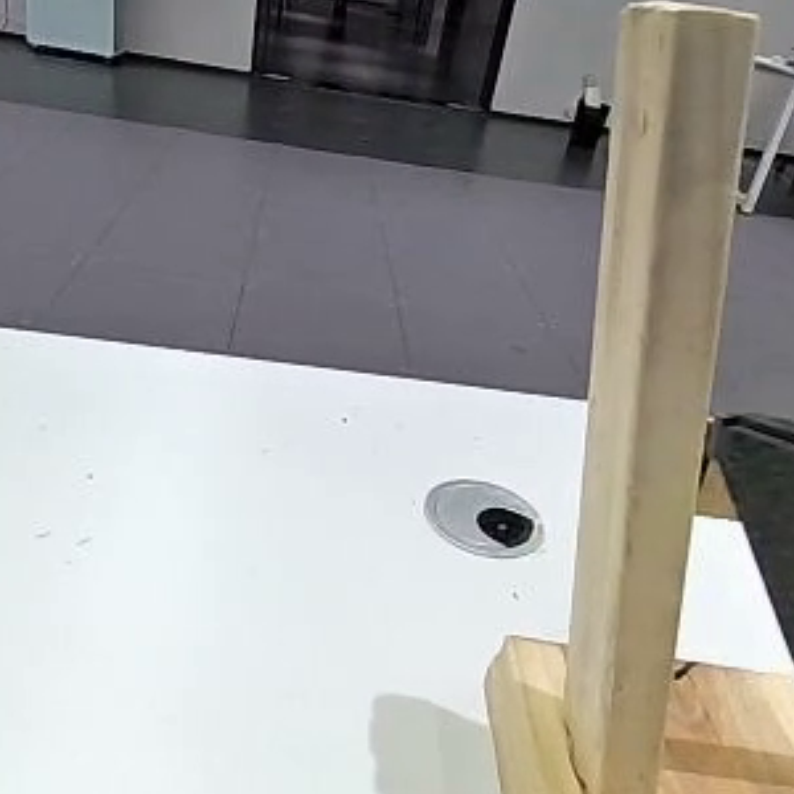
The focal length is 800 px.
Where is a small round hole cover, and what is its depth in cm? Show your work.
Location: (480, 517)
Opposite edges: (427, 500), (542, 538)
Size in pixels = √((542 − 427)² + (538 − 500)²) = 121 px
Actual size ≈ 5.8 cm
Distance from the camera = focal length × actual size / size in pixels = 800 × 5.8 / 121 = 38.3 cm
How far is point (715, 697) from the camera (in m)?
0.275
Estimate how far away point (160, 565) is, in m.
0.326
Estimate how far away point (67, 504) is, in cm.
35.0
